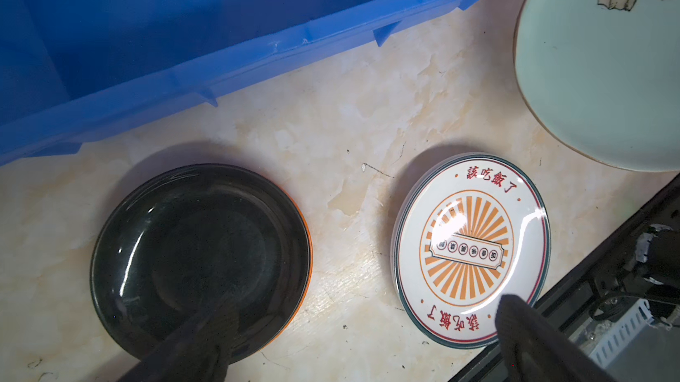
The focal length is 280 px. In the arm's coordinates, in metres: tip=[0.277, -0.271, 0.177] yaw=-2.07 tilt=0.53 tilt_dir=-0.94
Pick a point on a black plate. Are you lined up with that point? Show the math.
Black plate: at (207, 232)
Where the gripper would land: (315, 219)
Error right in the picture ≈ -0.088 m
Error up in the picture ≈ -0.004 m
Picture right, in the arm's axes = (cos(yaw), sin(yaw)) = (cos(-2.07), sin(-2.07)) = (-0.479, -0.878)
Picture up, in the arm's axes = (-sin(yaw), cos(yaw)) = (0.878, -0.479)
Move = error right · picture right + error up · picture up = -0.088 · (-0.479, -0.878) + (-0.004) · (0.878, -0.479) = (0.039, 0.079) m
Goal = tip + move = (0.277, -0.271) + (0.039, 0.079) = (0.316, -0.192) m
Length of the move = √(0.039² + 0.079²) = 0.088 m
Lined up (within 0.02 m)? 0.088 ≥ 0.02, so no
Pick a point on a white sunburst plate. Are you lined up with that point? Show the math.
White sunburst plate: at (471, 232)
Where the gripper would land: (315, 219)
Error right in the picture ≈ 0.163 m
Error up in the picture ≈ -0.021 m
Picture right, in the arm's axes = (cos(yaw), sin(yaw)) = (cos(-2.07), sin(-2.07)) = (-0.479, -0.878)
Picture up, in the arm's axes = (-sin(yaw), cos(yaw)) = (0.878, -0.479)
Move = error right · picture right + error up · picture up = 0.163 · (-0.479, -0.878) + (-0.021) · (0.878, -0.479) = (-0.097, -0.133) m
Goal = tip + move = (0.277, -0.271) + (-0.097, -0.133) = (0.180, -0.404) m
Length of the move = √((-0.097)² + (-0.133)²) = 0.165 m
Lined up (within 0.02 m)? 0.165 ≥ 0.02, so no
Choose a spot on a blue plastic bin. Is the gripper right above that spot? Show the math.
Blue plastic bin: at (124, 20)
Where the gripper would land: (315, 219)
Error right in the picture ≈ -0.145 m
Error up in the picture ≈ 0.151 m
Picture right, in the arm's axes = (cos(yaw), sin(yaw)) = (cos(-2.07), sin(-2.07)) = (-0.479, -0.878)
Picture up, in the arm's axes = (-sin(yaw), cos(yaw)) = (0.878, -0.479)
Move = error right · picture right + error up · picture up = -0.145 · (-0.479, -0.878) + 0.151 · (0.878, -0.479) = (0.202, 0.055) m
Goal = tip + move = (0.277, -0.271) + (0.202, 0.055) = (0.479, -0.216) m
Length of the move = √(0.202² + 0.055²) = 0.209 m
Lined up (within 0.02 m)? 0.209 ≥ 0.02, so no
